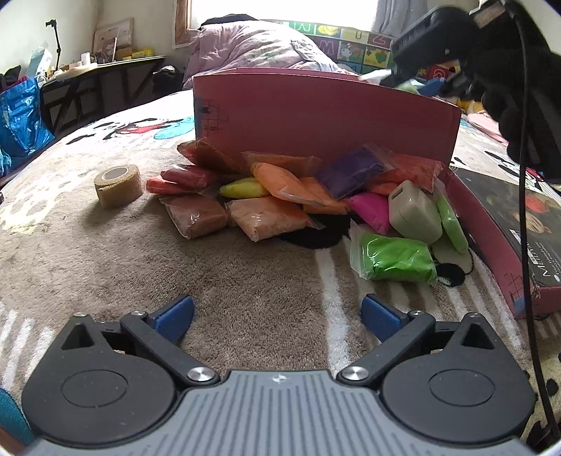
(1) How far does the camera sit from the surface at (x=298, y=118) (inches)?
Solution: Around 8.7 inches
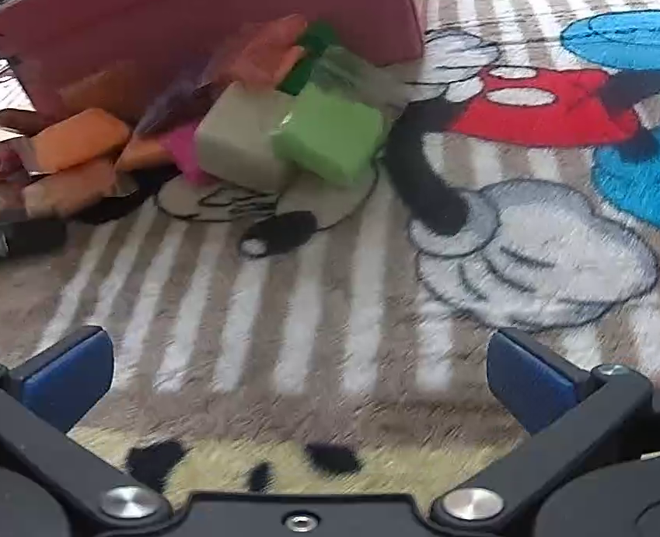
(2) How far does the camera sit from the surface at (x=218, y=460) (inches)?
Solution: Around 6.8 inches
